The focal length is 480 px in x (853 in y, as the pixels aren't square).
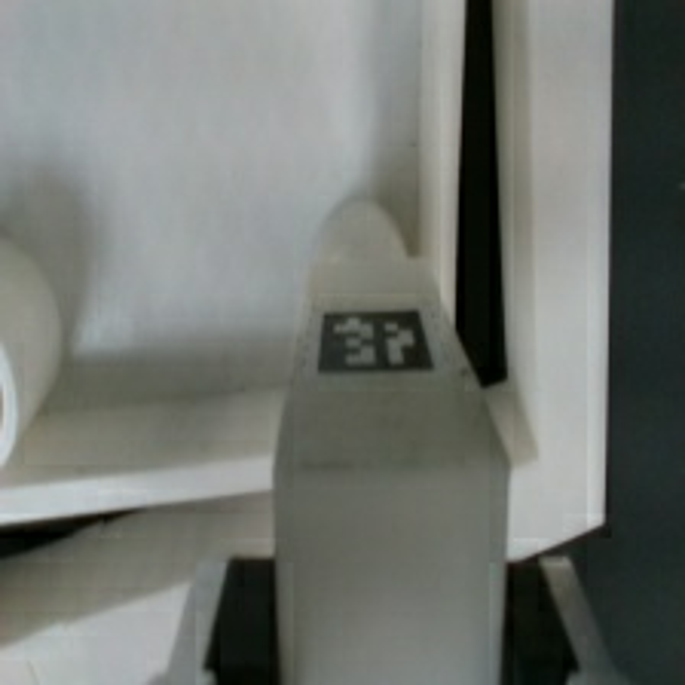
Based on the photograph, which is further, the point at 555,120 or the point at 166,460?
the point at 166,460

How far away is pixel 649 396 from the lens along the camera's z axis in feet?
0.58

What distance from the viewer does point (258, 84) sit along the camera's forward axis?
14.3 cm

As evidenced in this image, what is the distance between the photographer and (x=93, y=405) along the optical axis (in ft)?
0.54

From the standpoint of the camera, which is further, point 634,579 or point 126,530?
point 634,579

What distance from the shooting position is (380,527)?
62 mm

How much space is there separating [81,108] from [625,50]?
0.541ft

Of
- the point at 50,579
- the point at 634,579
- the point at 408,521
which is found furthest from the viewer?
the point at 634,579

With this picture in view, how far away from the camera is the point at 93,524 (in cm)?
17.8

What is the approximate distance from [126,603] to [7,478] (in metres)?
0.04

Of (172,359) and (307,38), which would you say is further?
(172,359)

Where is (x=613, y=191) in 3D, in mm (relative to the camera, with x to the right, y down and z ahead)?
(87, -27, 159)

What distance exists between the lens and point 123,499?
0.14 meters

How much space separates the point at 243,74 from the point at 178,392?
6.4cm

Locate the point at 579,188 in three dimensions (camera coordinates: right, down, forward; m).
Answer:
(0.060, -0.022, 0.126)

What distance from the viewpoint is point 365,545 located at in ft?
0.20

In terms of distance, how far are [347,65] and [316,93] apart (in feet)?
0.03

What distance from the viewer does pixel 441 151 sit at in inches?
5.45

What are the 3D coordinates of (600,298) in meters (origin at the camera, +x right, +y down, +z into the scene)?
(0.070, -0.006, 0.133)

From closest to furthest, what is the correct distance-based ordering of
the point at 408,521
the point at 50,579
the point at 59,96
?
the point at 408,521 < the point at 59,96 < the point at 50,579

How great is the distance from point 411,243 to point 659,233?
0.09 metres

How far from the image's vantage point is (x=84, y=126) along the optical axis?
145 mm
